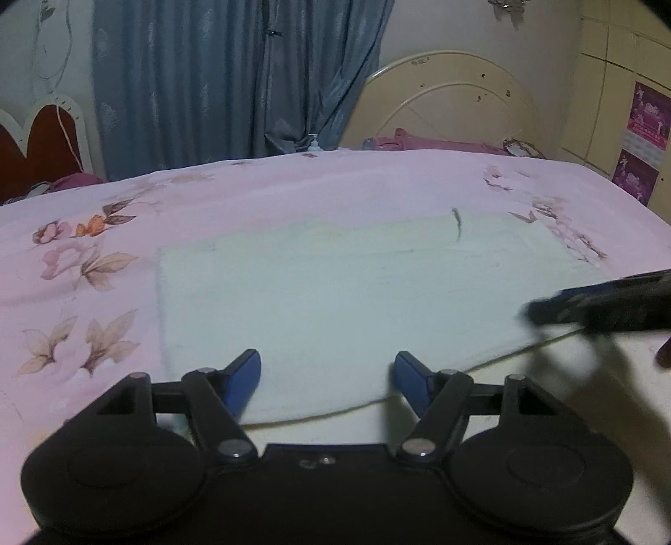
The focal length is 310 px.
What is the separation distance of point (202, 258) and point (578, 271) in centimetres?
36.8

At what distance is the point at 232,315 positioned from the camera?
0.182 m

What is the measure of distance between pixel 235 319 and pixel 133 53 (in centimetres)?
143.2

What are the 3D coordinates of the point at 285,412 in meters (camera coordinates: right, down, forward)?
(-0.020, 0.060, 0.137)

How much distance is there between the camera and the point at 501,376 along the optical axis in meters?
0.155

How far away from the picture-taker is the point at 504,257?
0.850 feet

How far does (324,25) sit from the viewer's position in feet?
3.533

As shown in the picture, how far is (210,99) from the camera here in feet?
3.721

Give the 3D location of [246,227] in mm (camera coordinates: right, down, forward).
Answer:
(-71, -50, 266)

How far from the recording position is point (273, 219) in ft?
0.913

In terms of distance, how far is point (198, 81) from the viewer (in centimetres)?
106.5

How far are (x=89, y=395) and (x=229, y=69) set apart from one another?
1.394m

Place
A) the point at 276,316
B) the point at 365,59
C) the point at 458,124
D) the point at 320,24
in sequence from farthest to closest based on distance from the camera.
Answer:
1. the point at 458,124
2. the point at 365,59
3. the point at 320,24
4. the point at 276,316

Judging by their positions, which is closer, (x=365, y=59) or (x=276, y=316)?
(x=276, y=316)

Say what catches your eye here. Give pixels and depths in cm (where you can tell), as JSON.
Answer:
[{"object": "cream headboard", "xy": [445, 105], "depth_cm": 149.3}, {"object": "pink floral bedsheet", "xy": [210, 201], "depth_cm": 29.8}, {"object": "red heart-shaped headboard", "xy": [38, 143]}, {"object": "pale white-green cloth", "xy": [336, 294], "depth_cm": 20.4}]

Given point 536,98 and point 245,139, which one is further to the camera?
point 536,98

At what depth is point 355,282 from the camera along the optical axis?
0.706 ft

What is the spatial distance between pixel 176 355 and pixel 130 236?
0.150 metres
